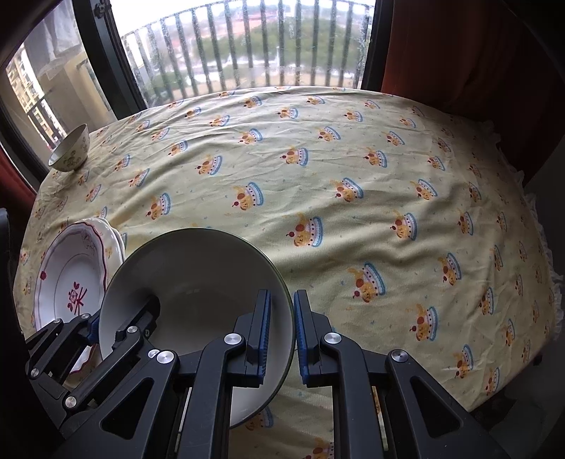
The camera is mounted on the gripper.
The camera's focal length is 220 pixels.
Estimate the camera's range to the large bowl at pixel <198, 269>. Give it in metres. approx. 0.142 metres
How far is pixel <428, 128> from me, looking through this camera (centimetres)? approx. 31.5 centimetres
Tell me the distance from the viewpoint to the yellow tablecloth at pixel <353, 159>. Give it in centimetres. approx. 27.0 centimetres
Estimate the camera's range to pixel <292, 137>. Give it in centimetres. approx. 28.9 centimetres
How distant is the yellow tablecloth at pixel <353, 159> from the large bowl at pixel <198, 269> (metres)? approx. 0.240 metres
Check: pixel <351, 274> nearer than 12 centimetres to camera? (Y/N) N
